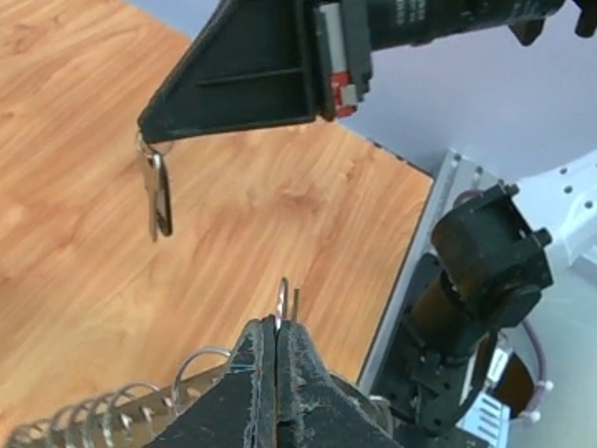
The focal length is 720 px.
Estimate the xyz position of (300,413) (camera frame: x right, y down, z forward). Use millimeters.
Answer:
(0, 25, 94)

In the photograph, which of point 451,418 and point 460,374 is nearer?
point 451,418

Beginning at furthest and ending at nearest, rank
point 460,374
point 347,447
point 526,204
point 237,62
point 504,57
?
point 504,57, point 460,374, point 526,204, point 237,62, point 347,447

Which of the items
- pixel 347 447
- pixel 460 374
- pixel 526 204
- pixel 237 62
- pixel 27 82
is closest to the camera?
pixel 347 447

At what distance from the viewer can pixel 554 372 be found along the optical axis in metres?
0.665

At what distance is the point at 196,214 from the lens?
625mm

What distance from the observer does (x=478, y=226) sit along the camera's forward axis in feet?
1.748

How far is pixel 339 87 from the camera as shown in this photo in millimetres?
313

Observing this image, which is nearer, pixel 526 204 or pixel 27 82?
pixel 526 204

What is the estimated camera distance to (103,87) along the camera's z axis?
27.40 inches

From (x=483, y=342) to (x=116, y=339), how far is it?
1.046 ft

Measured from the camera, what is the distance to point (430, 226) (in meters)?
0.748

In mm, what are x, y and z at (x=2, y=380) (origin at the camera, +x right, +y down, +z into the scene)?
(-189, 100, 448)

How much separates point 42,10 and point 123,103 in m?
0.154

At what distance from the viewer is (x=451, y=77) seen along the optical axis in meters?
0.817

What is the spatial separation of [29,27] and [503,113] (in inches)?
20.32

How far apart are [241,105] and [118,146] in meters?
0.345

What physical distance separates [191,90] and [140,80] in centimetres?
42.7

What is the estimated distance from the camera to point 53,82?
0.671 m

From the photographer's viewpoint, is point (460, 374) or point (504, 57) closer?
point (460, 374)

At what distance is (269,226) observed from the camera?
650mm

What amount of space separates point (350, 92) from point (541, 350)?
1.424ft

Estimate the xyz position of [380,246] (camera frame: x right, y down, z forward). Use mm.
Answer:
(79, 22, 696)
